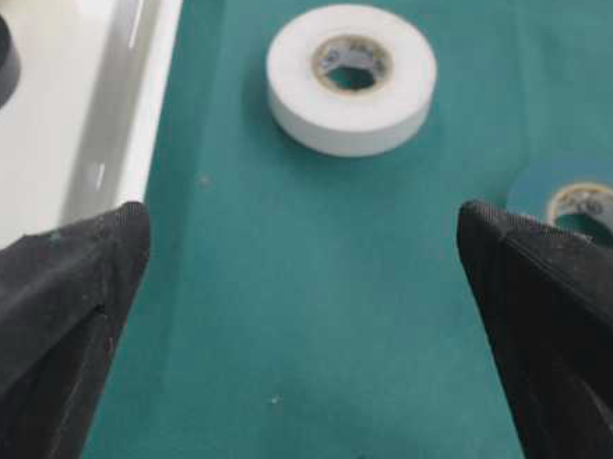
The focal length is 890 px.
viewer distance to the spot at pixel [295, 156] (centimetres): 39.1
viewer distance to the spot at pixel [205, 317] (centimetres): 34.9
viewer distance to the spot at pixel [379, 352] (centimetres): 34.4
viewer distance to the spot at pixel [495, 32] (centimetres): 43.4
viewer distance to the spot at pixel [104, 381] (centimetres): 14.6
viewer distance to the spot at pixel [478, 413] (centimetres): 33.3
